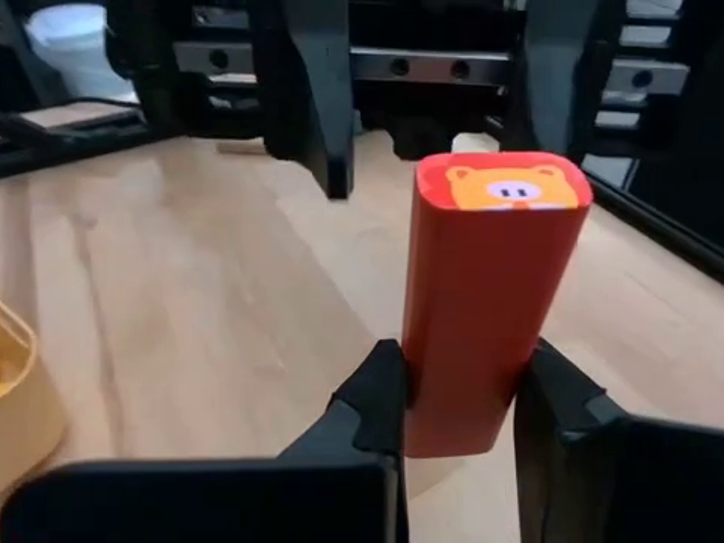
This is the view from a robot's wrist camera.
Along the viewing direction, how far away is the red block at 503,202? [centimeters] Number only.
6.8
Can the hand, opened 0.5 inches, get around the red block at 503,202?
Nope
